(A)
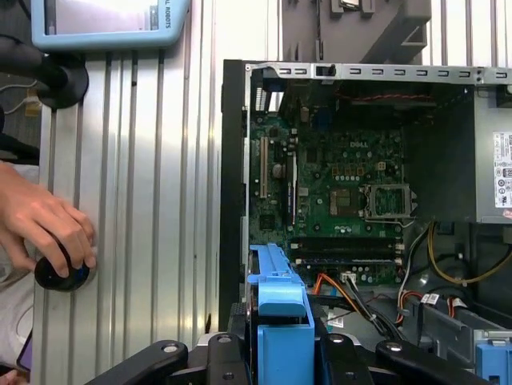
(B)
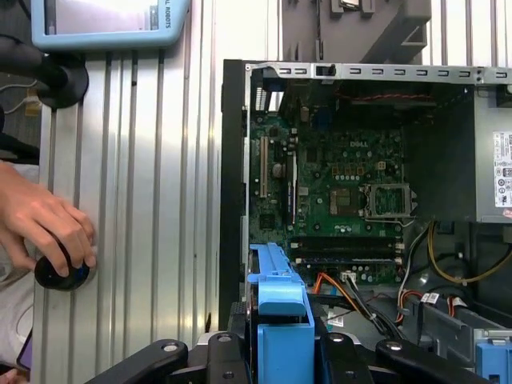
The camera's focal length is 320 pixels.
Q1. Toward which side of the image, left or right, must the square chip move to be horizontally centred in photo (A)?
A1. left

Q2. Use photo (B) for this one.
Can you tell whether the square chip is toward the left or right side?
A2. right

